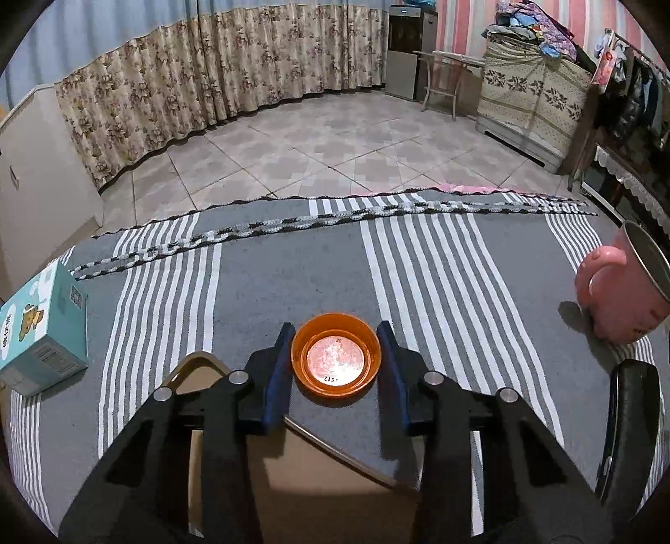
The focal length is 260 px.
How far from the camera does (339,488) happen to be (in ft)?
0.248

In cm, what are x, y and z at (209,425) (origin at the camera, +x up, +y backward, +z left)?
(-4.4, -5.5, 3.5)

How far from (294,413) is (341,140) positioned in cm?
145.8

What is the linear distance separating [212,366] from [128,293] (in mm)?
96

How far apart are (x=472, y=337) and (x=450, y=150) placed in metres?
1.499

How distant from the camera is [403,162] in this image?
1172 mm

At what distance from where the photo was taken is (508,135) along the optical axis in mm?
1387

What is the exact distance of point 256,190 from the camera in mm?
1037

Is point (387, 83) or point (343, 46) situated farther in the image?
point (387, 83)

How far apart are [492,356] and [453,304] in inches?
1.48

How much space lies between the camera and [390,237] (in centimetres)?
16.2

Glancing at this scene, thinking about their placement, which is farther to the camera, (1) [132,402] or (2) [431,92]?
(2) [431,92]

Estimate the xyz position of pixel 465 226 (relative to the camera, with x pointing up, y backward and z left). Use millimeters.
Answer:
(28, -168, -94)

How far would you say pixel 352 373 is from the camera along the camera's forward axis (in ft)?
0.354

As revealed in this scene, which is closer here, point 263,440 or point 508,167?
point 263,440

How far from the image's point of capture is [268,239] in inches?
6.39

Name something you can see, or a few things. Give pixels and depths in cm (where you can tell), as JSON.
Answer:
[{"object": "brown tray", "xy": [302, 481], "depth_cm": 7.8}, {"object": "pink mug", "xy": [620, 293]}, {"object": "teal carton", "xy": [37, 331]}, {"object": "orange plastic lid", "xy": [336, 360], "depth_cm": 11.1}]

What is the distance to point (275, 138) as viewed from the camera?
1.398m
